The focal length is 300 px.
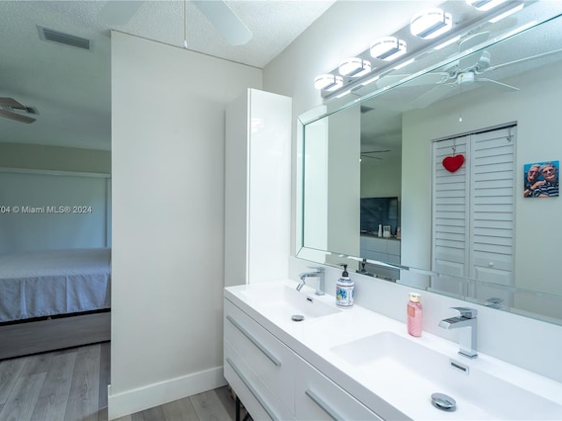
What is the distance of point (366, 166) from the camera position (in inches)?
60.7

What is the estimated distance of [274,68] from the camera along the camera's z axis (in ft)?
7.40

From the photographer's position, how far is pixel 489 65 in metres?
1.02

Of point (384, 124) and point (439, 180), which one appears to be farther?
point (384, 124)

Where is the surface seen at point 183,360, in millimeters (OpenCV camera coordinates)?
(-699, 1077, 2145)

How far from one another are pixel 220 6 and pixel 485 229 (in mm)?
1272

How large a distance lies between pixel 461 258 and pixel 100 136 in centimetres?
504

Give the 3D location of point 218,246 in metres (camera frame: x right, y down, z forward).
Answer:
(-0.48, 0.27, 2.27)

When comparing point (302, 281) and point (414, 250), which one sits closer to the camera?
point (414, 250)

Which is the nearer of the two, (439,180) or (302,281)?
(439,180)

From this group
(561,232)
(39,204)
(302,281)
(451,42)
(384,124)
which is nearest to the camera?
(561,232)

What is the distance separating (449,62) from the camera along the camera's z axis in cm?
113

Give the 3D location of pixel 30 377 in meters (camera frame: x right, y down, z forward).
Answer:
(-2.02, 1.34, 2.41)

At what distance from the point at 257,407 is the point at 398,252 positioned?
0.96m

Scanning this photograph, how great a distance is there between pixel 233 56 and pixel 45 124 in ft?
10.6

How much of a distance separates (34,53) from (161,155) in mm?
1221

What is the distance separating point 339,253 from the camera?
1685 mm

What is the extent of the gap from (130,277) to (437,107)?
78.5 inches

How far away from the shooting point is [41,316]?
2779mm

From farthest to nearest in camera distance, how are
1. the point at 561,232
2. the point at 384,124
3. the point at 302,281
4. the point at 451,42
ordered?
the point at 302,281 → the point at 384,124 → the point at 451,42 → the point at 561,232

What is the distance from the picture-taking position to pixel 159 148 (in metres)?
2.05

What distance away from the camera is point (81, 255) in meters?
3.91

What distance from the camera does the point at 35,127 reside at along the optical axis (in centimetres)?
407
